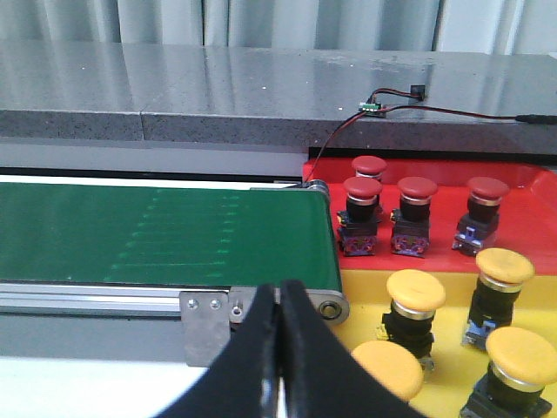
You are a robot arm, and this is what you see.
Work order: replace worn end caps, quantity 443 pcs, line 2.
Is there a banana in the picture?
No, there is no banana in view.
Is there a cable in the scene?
Yes, there is.
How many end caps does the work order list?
443 pcs
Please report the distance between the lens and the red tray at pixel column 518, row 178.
Its depth is about 58.0 cm.
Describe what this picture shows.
A dark gripper reaches toward a green panel with a metal frame, next to red and yellow areas holding dark cylindrical parts with red and yellow tops, with a grey slab behind them.
